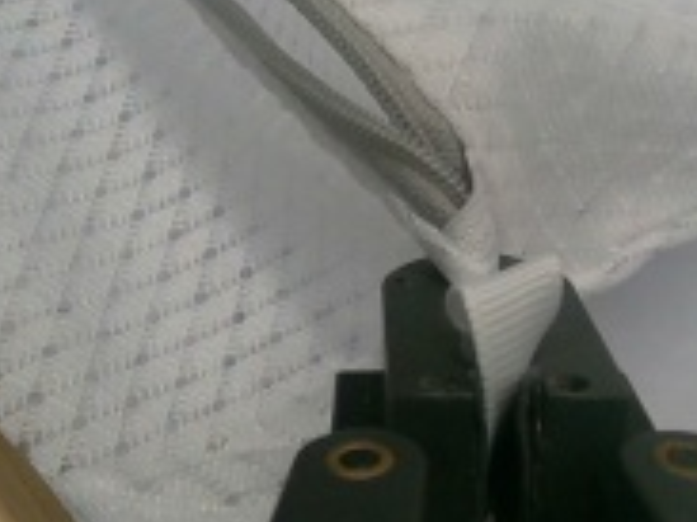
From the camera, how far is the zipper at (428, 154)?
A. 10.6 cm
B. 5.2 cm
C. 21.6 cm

A

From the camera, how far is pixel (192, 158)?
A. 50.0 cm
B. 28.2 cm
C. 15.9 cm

C

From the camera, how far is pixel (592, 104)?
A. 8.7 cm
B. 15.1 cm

B

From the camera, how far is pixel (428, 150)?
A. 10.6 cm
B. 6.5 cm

A

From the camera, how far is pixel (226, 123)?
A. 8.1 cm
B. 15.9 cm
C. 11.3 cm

B

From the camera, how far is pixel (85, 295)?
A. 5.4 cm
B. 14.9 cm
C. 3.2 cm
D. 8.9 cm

B

